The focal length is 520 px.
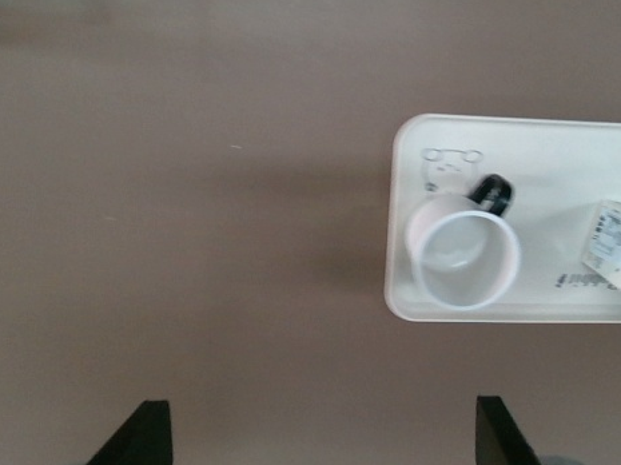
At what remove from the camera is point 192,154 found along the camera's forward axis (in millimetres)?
514

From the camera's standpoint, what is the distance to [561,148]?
49.8 centimetres

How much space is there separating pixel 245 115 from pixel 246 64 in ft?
0.15

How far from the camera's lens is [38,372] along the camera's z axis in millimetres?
590

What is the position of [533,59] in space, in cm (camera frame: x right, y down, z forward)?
(21.5, -16.7, 47.5)

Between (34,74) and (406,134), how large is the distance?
13.91 inches

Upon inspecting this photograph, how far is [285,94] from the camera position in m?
0.49

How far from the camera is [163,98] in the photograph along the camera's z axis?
1.638 ft

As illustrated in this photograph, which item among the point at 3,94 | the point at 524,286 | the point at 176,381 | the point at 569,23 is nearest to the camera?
the point at 569,23

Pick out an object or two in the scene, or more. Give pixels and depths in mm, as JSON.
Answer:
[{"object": "tray", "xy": [568, 155], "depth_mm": 500}]

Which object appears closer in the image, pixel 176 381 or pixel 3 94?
pixel 3 94

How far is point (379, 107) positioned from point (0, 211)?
388 millimetres

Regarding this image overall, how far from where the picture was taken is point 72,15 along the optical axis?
480mm

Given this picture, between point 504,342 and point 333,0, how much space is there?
402 millimetres

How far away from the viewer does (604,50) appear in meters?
0.47

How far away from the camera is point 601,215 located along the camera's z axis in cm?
51.0

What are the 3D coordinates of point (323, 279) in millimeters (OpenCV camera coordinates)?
(15, 50, 549)
